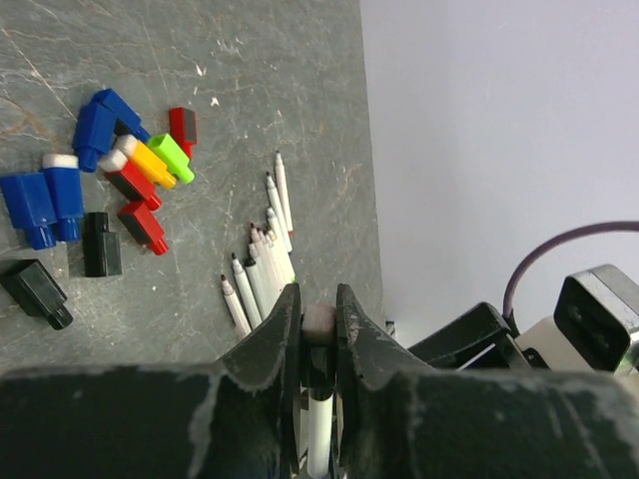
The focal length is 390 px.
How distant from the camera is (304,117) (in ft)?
1.530

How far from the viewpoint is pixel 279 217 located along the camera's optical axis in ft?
1.238

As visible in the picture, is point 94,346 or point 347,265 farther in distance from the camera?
point 347,265

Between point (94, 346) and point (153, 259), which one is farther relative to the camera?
point (153, 259)

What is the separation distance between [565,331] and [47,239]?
0.847ft

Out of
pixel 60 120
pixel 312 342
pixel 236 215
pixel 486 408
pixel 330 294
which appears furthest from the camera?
pixel 330 294

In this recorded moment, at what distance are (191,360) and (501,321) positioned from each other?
201 millimetres

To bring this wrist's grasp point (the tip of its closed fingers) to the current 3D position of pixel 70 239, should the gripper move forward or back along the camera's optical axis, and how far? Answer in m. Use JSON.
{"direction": "forward", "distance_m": 0.032}

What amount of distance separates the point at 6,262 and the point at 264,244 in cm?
20.1

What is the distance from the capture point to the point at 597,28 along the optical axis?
64.5cm

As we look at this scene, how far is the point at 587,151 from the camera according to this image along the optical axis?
0.671 metres

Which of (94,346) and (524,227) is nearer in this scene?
(94,346)

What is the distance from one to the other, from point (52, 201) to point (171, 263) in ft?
0.289

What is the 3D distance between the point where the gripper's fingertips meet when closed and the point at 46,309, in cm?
12.1

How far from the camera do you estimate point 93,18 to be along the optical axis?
208 mm

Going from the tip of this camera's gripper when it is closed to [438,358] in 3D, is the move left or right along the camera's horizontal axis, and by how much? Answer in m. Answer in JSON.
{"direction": "right", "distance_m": 0.066}

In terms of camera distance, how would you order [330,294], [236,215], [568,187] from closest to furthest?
1. [236,215]
2. [330,294]
3. [568,187]

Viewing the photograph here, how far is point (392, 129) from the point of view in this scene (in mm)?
783

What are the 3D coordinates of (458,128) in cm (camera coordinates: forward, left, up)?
(74.2, -25.4, 21.2)

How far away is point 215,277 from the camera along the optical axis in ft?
0.963

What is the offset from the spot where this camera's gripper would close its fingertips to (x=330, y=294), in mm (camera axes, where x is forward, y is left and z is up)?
(368, -9, -55)

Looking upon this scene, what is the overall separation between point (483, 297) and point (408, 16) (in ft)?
1.867

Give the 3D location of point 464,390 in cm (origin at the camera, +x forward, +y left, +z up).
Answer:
(3.3, -1.2, -1.3)

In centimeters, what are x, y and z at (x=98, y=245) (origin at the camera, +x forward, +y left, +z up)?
(19.3, 11.4, -0.4)

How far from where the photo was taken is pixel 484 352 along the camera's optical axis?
22.6 cm

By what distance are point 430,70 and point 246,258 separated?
0.601m

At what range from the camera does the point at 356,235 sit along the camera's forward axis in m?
0.642
